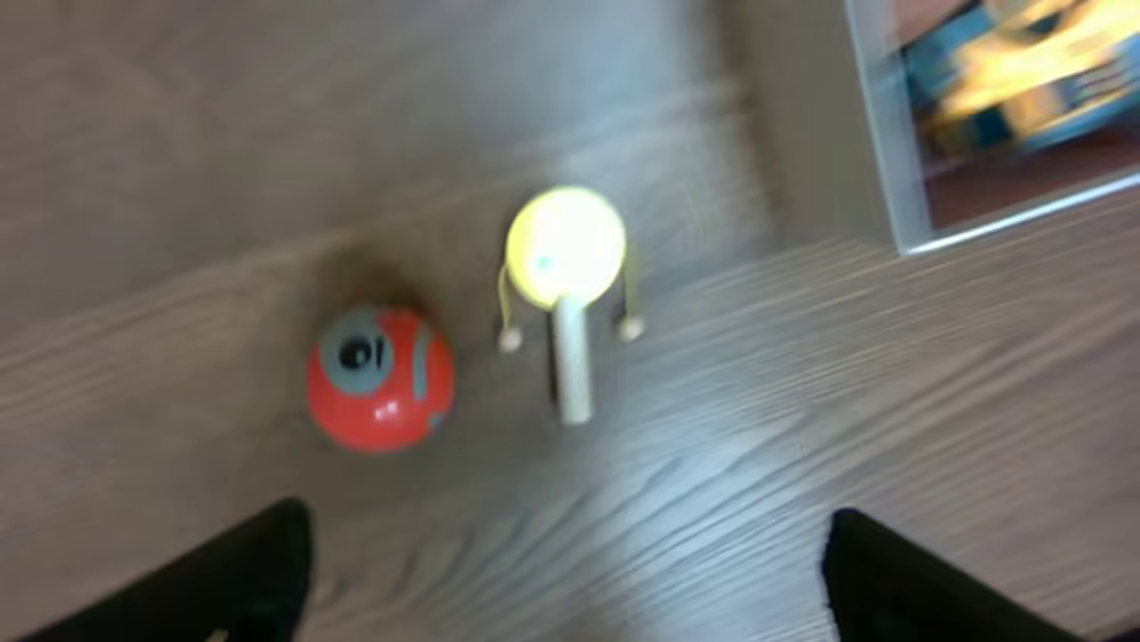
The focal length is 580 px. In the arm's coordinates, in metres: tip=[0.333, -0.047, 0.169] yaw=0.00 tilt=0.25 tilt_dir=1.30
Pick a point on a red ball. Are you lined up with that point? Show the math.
Red ball: at (382, 364)
Where the gripper would land: (546, 316)
Offset right in the picture ≈ -0.062 m
Offset up in the picture ≈ -0.007 m
Picture right, in the arm's axes = (cos(yaw), sin(yaw)) = (cos(0.00), sin(0.00)) = (1.000, 0.000)
Picture up, in the arm's axes = (-sin(yaw), cos(yaw)) = (0.000, 1.000)
Move = offset right × picture right + offset up × picture up = -0.062 × (1.000, 0.000) + (-0.007) × (0.000, 1.000) = (-0.062, -0.007) m
Goal = tip + move = (0.333, -0.047) + (-0.062, -0.007) = (0.271, -0.054) m
Distance to move = √((-0.062)² + (-0.007)²) = 0.062 m
Lined up (within 0.02 m)? 0.062 ≥ 0.02, so no
